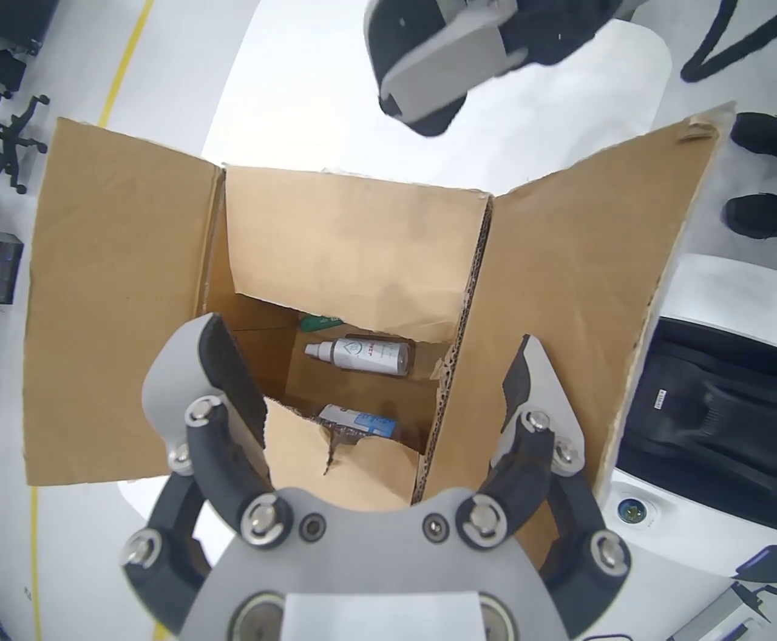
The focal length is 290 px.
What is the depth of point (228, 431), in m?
0.08
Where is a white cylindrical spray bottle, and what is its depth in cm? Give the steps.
Position in the image: (365, 356)
Endpoints: (356, 370), (359, 338)
Apparent span = √((359 − 356)² + (370 − 338)²) = 32 px
True span ≈ 4.0 cm
Distance from the camera = focal length × true span ÷ apparent span = 290 × 4.0 ÷ 32 = 36.2 cm
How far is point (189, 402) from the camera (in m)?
0.08
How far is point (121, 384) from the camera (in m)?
0.27
